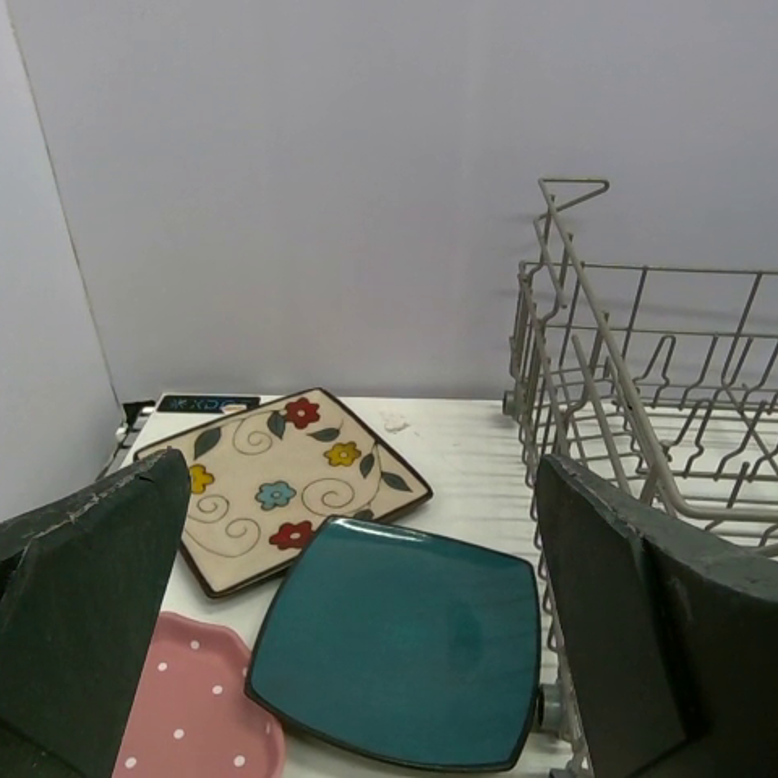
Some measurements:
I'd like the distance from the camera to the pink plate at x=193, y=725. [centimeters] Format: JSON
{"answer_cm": 39.2}
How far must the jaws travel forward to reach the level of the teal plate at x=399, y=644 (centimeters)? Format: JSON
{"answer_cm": 6.1}
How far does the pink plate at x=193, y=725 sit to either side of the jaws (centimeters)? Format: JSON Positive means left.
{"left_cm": 11.2}
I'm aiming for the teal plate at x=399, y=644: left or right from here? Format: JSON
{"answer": "right"}
